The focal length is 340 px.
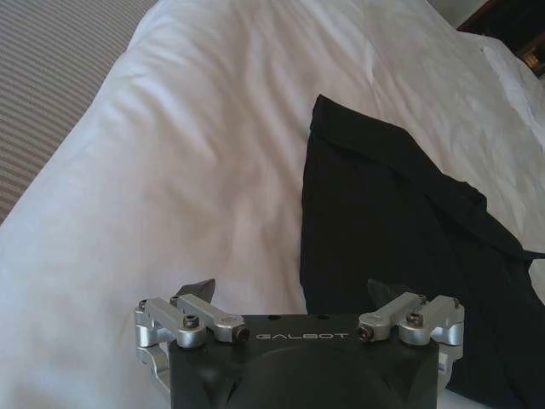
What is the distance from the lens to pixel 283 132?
0.362m

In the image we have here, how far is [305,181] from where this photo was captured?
339mm

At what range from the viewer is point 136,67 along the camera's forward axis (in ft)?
1.057

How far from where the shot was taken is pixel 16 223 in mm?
239

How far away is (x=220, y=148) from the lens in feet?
0.964

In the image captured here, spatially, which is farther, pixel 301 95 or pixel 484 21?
pixel 484 21

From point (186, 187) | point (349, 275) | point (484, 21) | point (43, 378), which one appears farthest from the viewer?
point (484, 21)

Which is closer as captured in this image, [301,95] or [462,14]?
[301,95]

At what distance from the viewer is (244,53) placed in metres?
0.390

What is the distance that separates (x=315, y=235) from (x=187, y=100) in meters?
0.168

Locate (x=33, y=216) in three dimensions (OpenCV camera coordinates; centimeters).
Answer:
(-16.7, 0.6, 23.2)

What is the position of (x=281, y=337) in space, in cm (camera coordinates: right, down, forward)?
(0.3, 5.0, 12.9)

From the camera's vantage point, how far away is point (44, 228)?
0.218 metres

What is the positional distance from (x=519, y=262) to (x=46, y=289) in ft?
1.813

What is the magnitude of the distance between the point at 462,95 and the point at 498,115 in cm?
16.8

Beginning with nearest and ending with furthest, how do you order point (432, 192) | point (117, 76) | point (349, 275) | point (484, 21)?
point (349, 275)
point (117, 76)
point (432, 192)
point (484, 21)

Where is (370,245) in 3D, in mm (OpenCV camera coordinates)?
(95, 37, 332)

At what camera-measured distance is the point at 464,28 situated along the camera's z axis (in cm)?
311.5

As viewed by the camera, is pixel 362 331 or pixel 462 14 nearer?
pixel 362 331

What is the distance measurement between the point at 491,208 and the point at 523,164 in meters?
0.343

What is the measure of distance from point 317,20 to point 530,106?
1029 mm

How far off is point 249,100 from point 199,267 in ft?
0.664

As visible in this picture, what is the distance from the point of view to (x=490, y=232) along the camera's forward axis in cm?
45.4
